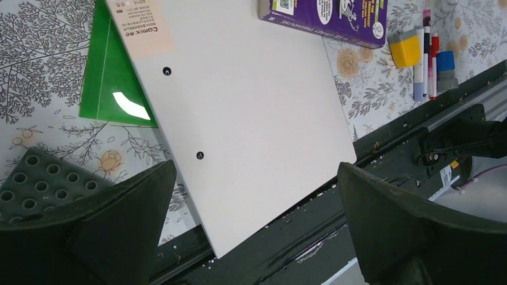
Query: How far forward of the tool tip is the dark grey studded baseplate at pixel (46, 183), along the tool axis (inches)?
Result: 1.3
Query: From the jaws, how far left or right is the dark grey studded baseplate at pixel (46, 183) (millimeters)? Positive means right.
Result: -175
